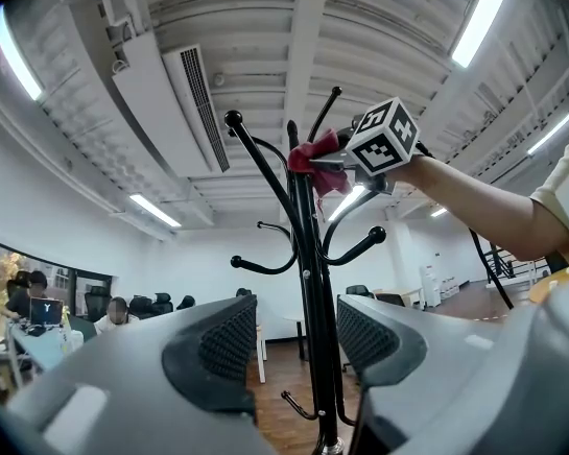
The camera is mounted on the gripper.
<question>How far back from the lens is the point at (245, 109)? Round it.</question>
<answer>137 cm</answer>
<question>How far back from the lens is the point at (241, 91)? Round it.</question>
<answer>118 cm</answer>
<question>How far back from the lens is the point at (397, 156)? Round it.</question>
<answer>16 cm</answer>
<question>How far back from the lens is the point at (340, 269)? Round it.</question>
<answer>337 cm</answer>
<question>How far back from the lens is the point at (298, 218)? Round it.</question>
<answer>24 cm</answer>
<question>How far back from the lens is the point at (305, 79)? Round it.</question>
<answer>92 cm</answer>
